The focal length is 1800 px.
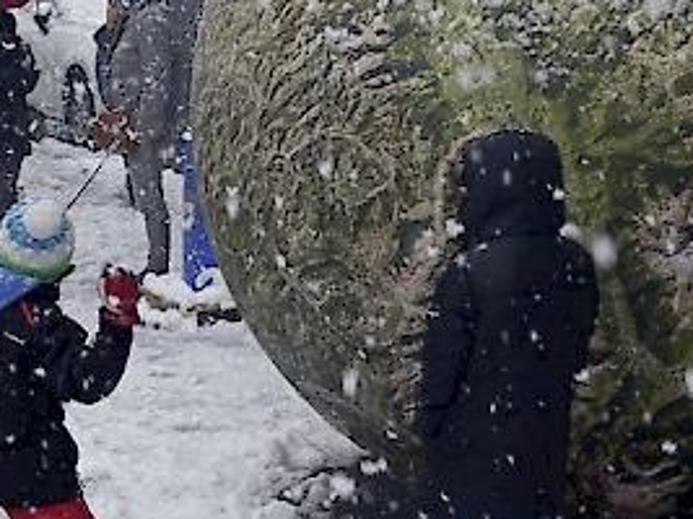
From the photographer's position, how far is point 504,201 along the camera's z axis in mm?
4425

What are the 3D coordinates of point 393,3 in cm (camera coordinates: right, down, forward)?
(13, -72, 513)

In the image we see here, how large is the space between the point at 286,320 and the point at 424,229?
65 cm

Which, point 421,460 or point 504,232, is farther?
point 421,460

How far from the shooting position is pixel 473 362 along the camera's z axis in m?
4.40

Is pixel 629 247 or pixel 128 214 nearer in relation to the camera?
pixel 629 247

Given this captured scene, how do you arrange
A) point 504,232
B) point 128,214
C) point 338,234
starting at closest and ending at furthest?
point 504,232, point 338,234, point 128,214

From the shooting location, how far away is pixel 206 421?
7.19 meters

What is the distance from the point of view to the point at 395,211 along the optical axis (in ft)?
16.7

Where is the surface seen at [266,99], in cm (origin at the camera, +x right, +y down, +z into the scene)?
(-24, -48, 545)

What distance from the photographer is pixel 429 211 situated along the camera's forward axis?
5.03 meters

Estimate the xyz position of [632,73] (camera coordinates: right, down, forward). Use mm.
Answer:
(761, -496, 4910)

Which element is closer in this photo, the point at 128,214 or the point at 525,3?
the point at 525,3

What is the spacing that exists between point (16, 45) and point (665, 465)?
5.44 meters

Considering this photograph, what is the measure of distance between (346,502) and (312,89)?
5.16 feet

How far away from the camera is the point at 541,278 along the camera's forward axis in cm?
438

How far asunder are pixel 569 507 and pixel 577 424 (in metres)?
0.36

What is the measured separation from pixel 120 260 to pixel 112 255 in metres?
0.21

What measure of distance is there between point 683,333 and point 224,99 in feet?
5.41

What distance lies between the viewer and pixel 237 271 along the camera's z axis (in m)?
5.75

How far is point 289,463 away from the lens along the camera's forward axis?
6.60 metres

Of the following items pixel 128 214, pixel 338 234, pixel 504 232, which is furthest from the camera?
pixel 128 214

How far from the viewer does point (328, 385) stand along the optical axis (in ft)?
17.9
